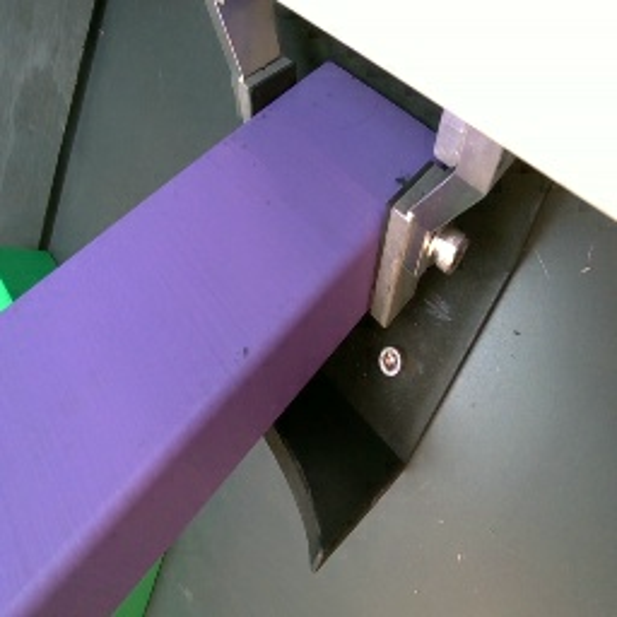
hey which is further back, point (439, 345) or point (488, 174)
Between point (439, 345) and point (488, 174), the one lying at greater depth is point (439, 345).
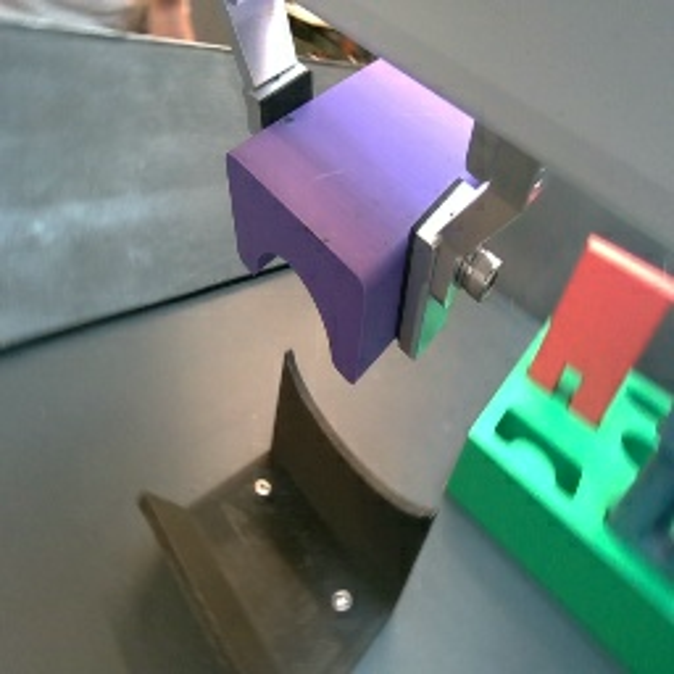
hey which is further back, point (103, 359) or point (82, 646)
Between point (103, 359) and point (82, 646), the one lying at greater depth is point (103, 359).
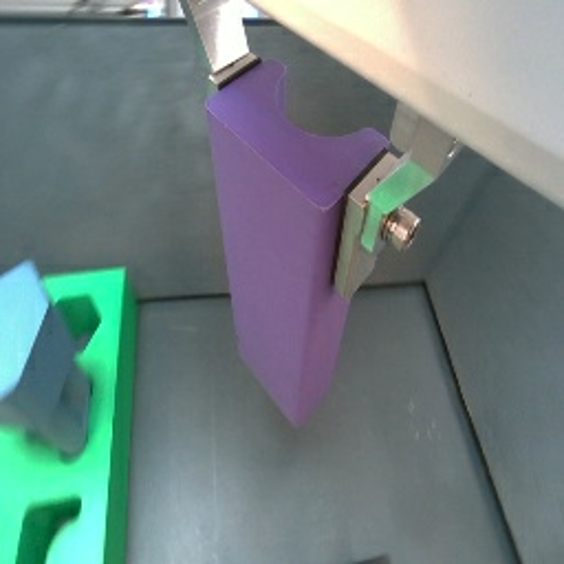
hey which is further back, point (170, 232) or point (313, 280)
Between point (170, 232) and point (313, 280), the one lying at greater depth is point (170, 232).
